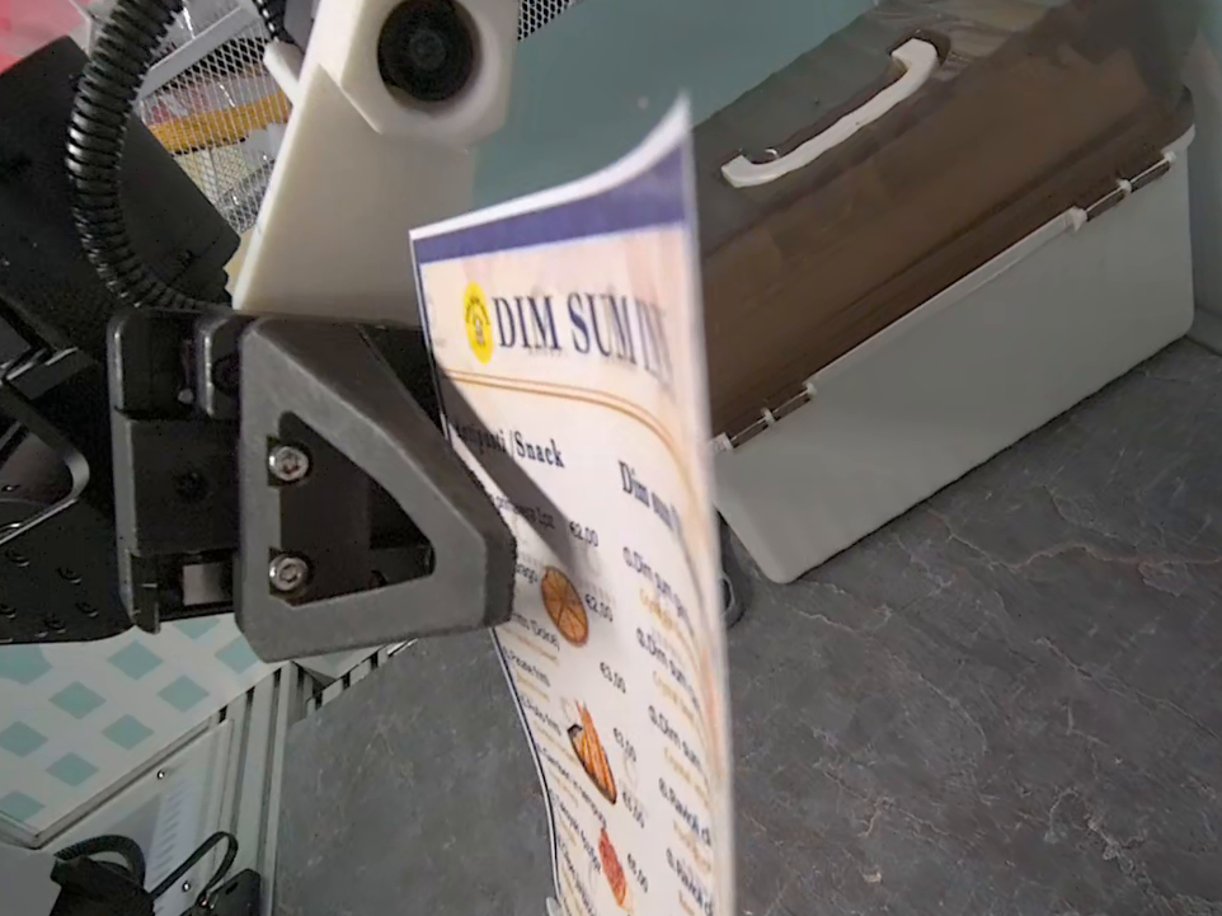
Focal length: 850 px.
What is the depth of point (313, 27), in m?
0.18
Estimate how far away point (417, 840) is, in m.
0.57
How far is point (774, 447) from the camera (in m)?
0.48
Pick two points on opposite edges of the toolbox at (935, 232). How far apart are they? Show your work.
Physical span ~ 25.2 cm
Edge pixels: (818, 47), (1052, 417)
Span in pixels = sqrt((1052 - 818)**2 + (417 - 47)**2) = 438 px
